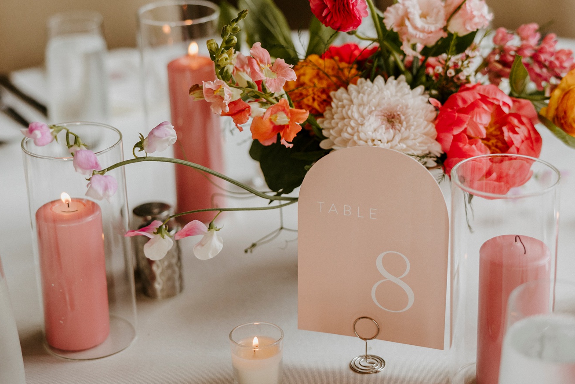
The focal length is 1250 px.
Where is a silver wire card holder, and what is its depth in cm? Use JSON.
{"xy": [367, 358], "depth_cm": 110.8}
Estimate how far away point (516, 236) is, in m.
1.022
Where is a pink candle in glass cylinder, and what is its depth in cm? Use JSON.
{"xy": [194, 135], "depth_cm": 132.2}
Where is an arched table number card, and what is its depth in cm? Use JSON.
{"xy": [372, 246], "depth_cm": 109.8}
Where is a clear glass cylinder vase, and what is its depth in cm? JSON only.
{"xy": [495, 255], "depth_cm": 102.4}
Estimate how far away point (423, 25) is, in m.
1.098
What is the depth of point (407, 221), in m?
1.077
